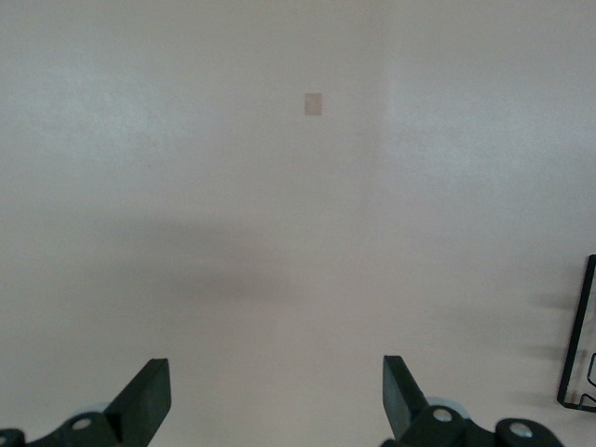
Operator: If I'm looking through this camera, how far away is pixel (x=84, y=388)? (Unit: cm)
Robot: It's roughly 58.1cm from the lens.
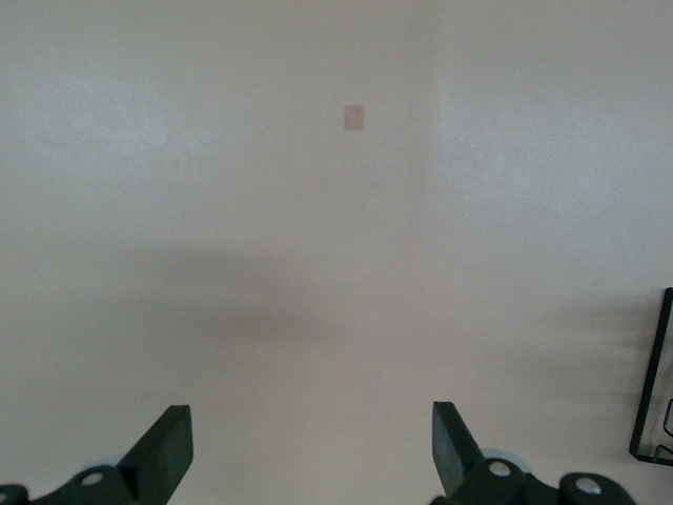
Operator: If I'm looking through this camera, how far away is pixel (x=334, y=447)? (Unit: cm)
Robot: It's roughly 55.6cm from the lens.
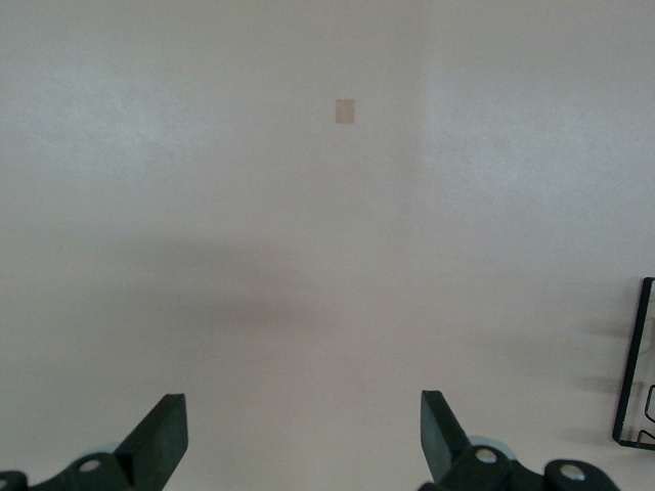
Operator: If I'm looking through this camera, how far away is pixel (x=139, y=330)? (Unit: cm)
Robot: It's roughly 55.7cm from the lens.
